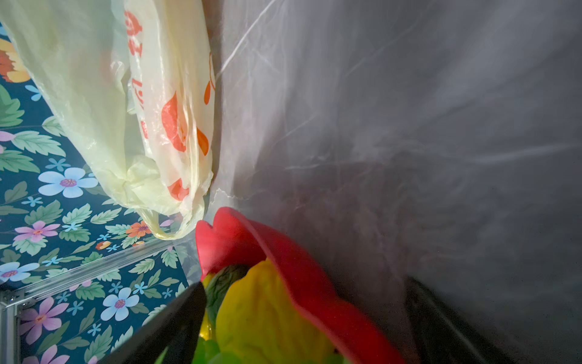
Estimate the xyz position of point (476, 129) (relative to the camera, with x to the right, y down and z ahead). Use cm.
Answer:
(5.6, -1.4, 6.7)

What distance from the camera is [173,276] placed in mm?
738

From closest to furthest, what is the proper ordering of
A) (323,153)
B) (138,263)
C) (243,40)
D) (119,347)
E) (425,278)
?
(119,347), (425,278), (323,153), (243,40), (138,263)

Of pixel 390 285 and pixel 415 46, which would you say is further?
pixel 390 285

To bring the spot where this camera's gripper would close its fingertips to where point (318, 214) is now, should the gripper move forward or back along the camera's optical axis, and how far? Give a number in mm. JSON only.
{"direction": "forward", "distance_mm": 37}

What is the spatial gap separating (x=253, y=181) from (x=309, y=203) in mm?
74

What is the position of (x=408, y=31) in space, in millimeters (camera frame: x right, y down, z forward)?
(38, -49, 75)

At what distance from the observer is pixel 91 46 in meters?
0.24

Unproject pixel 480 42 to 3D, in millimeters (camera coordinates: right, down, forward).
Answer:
(53, -38, 62)

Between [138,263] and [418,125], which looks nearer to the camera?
[418,125]

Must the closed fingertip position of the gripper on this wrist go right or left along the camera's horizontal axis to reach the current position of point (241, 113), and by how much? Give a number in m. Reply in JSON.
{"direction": "left", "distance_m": 0.053}

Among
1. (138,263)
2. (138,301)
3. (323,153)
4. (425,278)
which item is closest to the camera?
(425,278)

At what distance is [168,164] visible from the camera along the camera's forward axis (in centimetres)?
18.7

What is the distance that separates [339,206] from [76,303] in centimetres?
92.8

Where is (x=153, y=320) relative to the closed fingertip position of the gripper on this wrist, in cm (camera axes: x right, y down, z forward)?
(-5.0, -0.4, -2.5)

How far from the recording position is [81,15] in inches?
8.70

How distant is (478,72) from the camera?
0.06 metres

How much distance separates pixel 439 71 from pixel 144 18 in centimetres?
16.6

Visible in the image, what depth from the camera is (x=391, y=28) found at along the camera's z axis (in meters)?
0.08

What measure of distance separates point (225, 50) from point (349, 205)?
0.16m

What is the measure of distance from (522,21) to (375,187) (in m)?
0.07

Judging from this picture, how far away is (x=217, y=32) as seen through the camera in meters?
0.18

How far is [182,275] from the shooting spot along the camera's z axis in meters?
0.75

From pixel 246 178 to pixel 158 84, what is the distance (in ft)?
0.31

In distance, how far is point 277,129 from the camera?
0.14 metres

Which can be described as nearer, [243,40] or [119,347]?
[119,347]

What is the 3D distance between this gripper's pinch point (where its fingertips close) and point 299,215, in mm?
57
